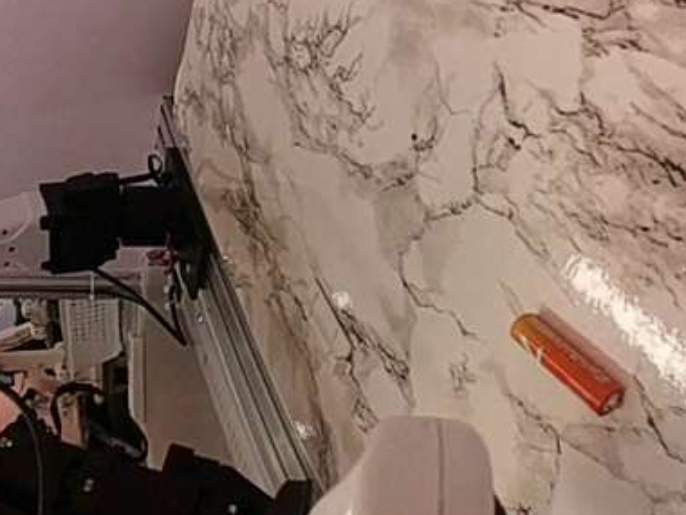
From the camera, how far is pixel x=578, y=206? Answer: 17.8 centimeters
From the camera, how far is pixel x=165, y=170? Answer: 69.8 centimeters
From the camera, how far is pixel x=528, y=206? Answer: 19.8 centimeters
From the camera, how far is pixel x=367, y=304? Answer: 29.5 centimeters
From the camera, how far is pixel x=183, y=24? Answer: 70.3 centimeters
